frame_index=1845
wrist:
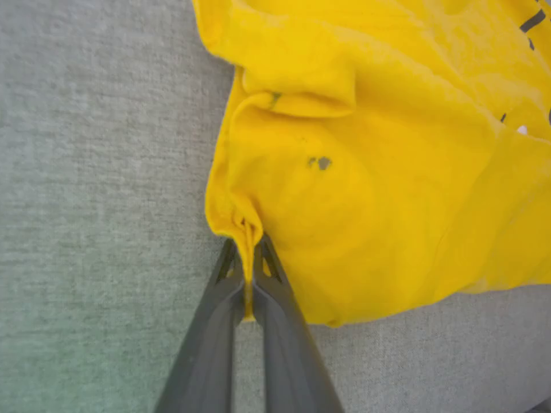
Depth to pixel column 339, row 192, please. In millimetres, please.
93 millimetres

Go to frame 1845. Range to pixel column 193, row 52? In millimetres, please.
94 millimetres

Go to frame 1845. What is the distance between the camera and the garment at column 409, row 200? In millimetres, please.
117 millimetres

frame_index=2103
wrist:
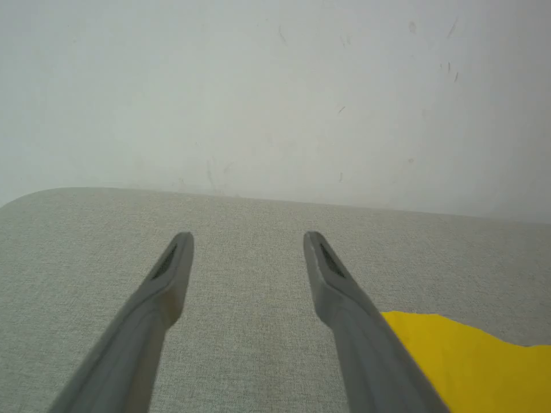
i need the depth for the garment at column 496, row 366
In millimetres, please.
211 millimetres

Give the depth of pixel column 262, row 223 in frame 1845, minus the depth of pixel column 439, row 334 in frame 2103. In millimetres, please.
-143 millimetres

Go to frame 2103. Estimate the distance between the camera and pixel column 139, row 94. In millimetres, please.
487 millimetres

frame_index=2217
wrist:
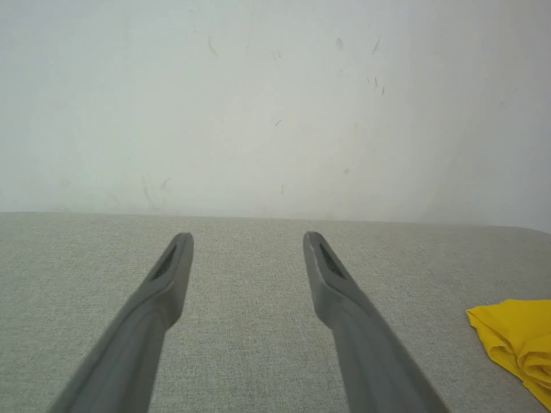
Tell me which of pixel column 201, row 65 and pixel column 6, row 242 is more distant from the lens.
Pixel column 201, row 65

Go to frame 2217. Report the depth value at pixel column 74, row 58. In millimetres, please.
398 millimetres

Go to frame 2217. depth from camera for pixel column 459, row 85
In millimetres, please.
520 millimetres

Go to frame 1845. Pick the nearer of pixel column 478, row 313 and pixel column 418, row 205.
Pixel column 418, row 205

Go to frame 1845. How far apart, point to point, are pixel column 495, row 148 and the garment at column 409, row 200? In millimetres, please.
62 millimetres

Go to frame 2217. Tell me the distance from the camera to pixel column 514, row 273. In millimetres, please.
355 millimetres

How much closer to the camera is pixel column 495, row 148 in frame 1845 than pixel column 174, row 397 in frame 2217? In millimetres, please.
44 millimetres

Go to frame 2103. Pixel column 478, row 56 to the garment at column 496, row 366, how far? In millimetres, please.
469 millimetres

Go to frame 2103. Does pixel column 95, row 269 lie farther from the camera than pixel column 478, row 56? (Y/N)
N

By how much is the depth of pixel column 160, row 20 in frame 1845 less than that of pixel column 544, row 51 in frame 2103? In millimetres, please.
364 millimetres

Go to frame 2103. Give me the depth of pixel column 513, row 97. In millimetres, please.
492 millimetres

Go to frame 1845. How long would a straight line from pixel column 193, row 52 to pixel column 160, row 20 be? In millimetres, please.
15 millimetres

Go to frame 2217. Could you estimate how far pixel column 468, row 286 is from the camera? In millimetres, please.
321 millimetres

